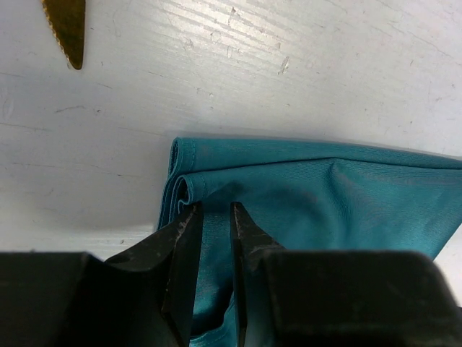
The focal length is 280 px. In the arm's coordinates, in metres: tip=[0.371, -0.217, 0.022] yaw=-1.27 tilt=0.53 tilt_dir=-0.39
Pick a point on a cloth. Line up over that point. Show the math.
Cloth: pixel (318, 195)
Spot straight below the gripper: (215, 208)
Gap right in the image: about 0.064 m
Gap up in the image: about -0.005 m, after correcting for the viewing angle (in raw pixels, the point is above the landing spot)
Image right, in the arm's axes = (cos(yaw), sin(yaw)) = (cos(-1.27), sin(-1.27)) = (0.296, -0.955)
Image up, in the arm's axes = (-sin(yaw), cos(yaw)) = (0.955, 0.296)
Move = gap right * image right + gap up * image up = 0.064 * (0.296, -0.955) + (-0.005) * (0.955, 0.296) = (0.014, -0.063) m
Goal = tip + move = (0.371, -0.217) + (0.014, -0.063) = (0.385, -0.280) m
Distance to move = sqrt(0.014^2 + (-0.063)^2) = 0.065 m
Already lined up (within 0.02 m)? 0.065 >= 0.02, so no
